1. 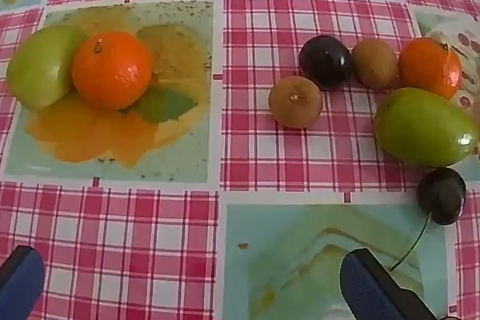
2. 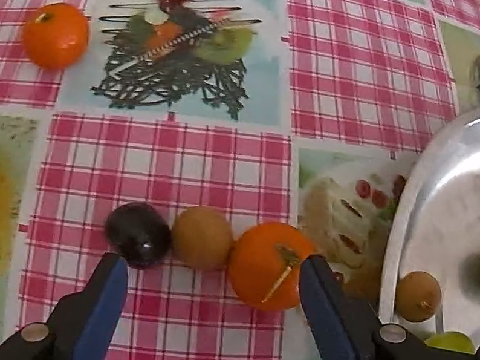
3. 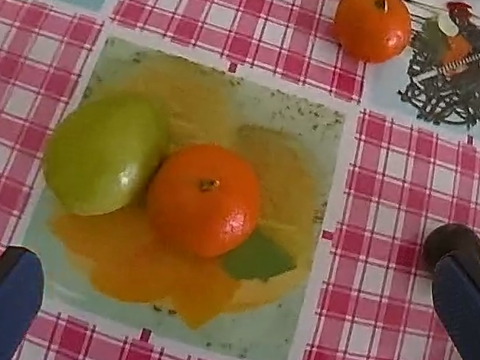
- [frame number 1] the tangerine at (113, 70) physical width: 4 cm
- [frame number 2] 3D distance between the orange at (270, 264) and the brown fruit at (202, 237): 3 cm
